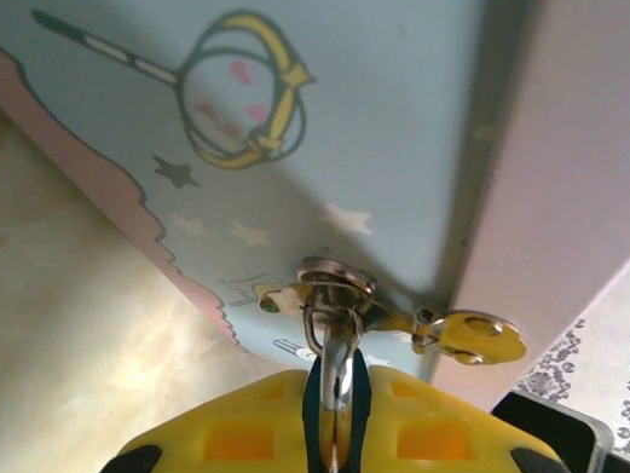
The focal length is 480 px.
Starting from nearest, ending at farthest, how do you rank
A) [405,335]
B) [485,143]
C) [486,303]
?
[485,143] → [486,303] → [405,335]

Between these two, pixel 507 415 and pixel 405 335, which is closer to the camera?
pixel 405 335

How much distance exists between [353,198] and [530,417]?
171mm

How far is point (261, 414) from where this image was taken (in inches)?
2.90

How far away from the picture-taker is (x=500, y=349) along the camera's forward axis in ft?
0.26

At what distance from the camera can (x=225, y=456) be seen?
7.3 centimetres

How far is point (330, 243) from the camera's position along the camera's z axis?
0.07 m

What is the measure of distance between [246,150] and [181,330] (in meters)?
0.08

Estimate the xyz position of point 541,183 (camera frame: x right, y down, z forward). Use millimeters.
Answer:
(24, -6, 50)

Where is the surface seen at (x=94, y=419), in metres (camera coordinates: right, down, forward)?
(-0.047, 0.039, 0.103)

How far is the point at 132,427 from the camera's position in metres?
0.12

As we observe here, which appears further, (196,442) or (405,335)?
(405,335)

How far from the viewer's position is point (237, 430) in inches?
2.86

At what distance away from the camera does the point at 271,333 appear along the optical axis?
0.12m

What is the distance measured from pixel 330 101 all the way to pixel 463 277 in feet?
0.11

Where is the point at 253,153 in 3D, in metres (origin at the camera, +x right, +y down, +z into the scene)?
(-0.008, -0.011, 0.061)

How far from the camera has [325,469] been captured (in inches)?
2.91

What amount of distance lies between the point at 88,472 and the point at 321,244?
3.04 inches

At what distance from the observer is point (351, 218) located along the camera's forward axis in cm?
6.6

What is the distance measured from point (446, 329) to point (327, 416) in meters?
0.02

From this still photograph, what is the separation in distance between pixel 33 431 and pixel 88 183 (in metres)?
0.05

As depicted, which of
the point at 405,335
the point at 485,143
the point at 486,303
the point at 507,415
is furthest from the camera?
the point at 507,415
